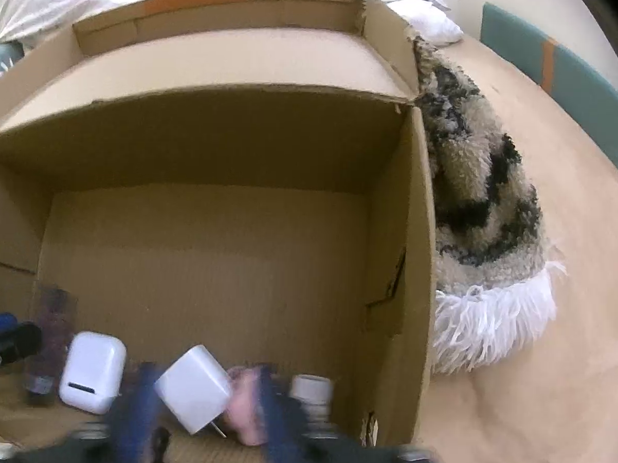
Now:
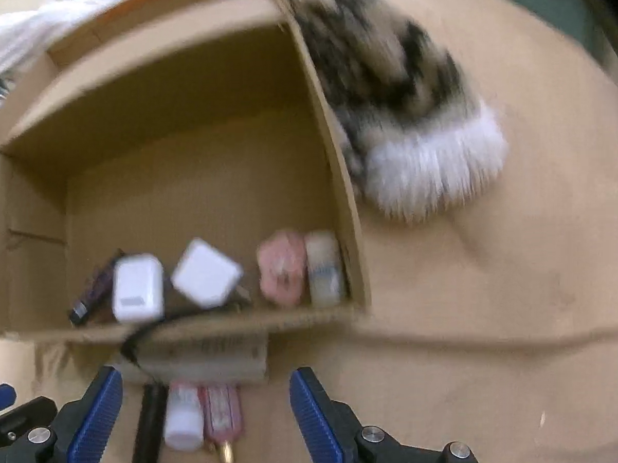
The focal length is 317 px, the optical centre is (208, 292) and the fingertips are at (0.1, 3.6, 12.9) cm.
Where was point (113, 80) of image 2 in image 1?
[139, 98]
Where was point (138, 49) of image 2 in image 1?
[179, 64]
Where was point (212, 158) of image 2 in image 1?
[233, 231]
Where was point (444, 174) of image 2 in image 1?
[493, 339]
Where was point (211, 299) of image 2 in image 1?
[191, 418]
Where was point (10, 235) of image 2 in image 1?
out of view
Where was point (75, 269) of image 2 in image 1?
[37, 310]
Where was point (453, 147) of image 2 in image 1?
[511, 306]
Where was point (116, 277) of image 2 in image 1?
[72, 351]
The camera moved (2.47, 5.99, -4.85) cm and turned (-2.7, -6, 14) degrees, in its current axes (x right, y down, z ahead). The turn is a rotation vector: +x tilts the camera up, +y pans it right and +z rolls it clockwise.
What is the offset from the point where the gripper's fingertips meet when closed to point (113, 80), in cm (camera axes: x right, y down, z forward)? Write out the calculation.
Match in image 1: (139, 98)
Lens distortion: too large to triangulate
Depth by eye ~ 18.4 cm
Right of the camera ~ -6.8 cm
Down from the camera ~ -15.3 cm
From the fingertips = (right, down, depth) - fingertips = (-6.8, -15.3, 18.4) - (0.1, 3.6, 12.9) = (-6.9, -18.9, 5.5) cm
If I closed now, would that point be between the fingertips? no
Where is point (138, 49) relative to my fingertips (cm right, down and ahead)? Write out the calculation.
Match in image 1: (179, 64)
Lens distortion: too large to triangulate
Depth by eye ~ 19.3 cm
Right of the camera ~ -5.6 cm
Down from the camera ~ -19.4 cm
From the fingertips = (right, down, depth) - fingertips = (-5.6, -19.4, 19.3) - (0.1, 3.6, 12.9) = (-5.7, -23.0, 6.4) cm
If I closed now, would that point be between the fingertips? no
